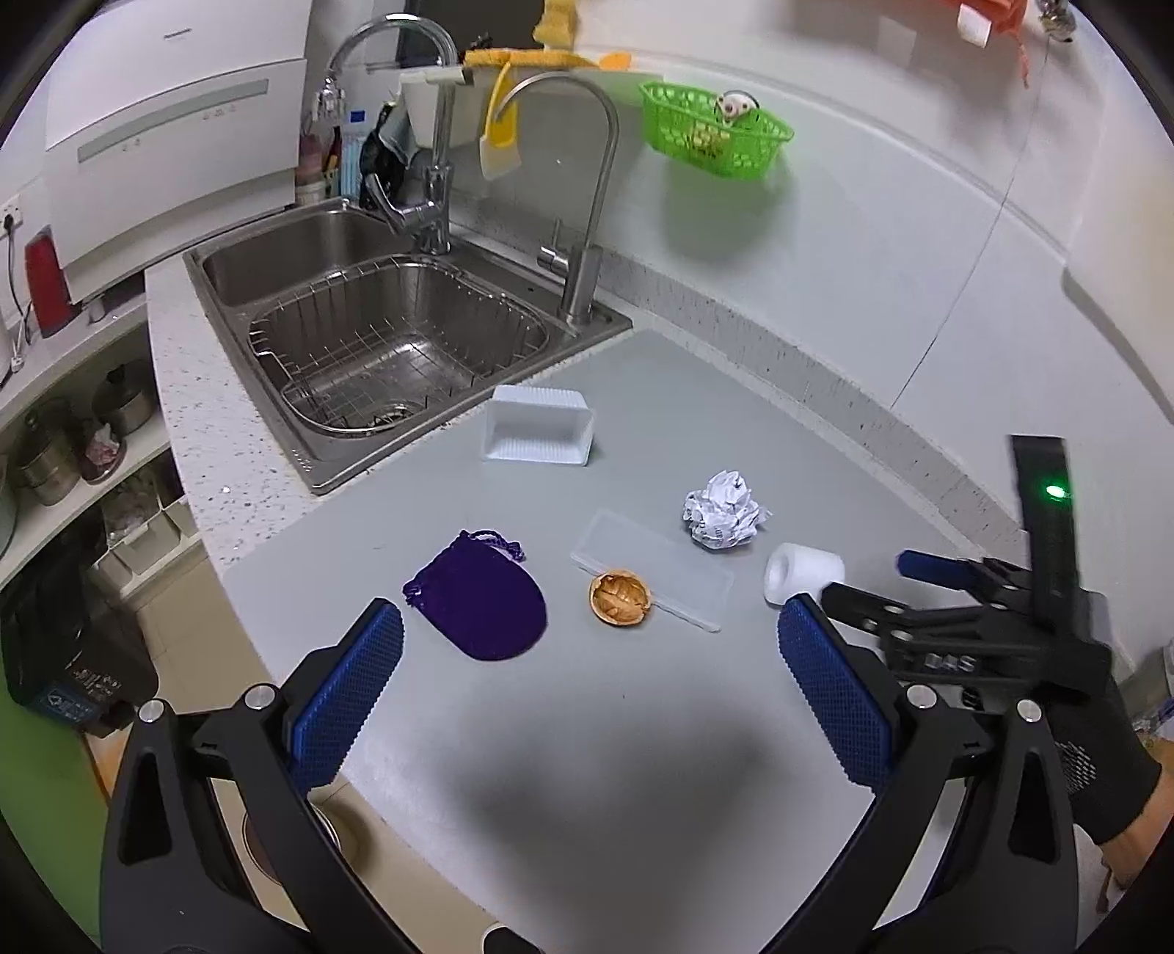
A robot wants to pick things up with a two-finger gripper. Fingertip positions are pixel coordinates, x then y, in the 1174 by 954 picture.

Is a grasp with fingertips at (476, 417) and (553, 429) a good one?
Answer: No

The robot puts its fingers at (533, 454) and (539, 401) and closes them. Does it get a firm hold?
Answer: Yes

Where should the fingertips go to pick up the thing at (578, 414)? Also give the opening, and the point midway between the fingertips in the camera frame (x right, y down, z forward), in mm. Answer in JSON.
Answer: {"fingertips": [[478, 430], [595, 440]], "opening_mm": 90, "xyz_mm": [-37, -31, 338]}

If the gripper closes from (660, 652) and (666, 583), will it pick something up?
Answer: No

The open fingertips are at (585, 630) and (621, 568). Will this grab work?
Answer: Yes

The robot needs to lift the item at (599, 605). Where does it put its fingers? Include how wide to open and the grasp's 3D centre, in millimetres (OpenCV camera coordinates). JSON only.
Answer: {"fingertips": [[574, 580], [657, 626]], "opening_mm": 59, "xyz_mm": [17, 78, 269]}

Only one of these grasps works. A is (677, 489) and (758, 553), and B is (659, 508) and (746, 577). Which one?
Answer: A

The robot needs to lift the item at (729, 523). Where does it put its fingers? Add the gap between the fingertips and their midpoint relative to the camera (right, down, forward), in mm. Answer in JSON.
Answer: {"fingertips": [[674, 489], [761, 550]], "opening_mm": 77, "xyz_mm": [94, 31, 312]}

